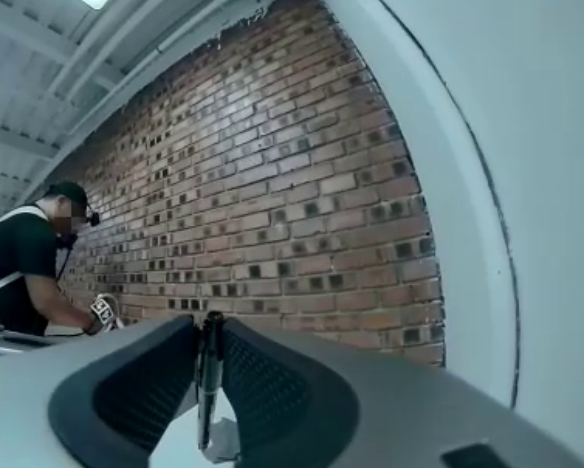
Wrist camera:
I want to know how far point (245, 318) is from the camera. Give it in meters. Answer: It's roughly 0.830 m from the lens.
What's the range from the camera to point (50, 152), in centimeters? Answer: 186.6 cm or so.
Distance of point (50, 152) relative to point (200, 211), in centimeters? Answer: It's about 300.7 cm.
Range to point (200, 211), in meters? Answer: Close to 0.951 m.
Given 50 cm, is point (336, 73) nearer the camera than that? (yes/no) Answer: no
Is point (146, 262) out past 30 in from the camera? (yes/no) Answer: yes
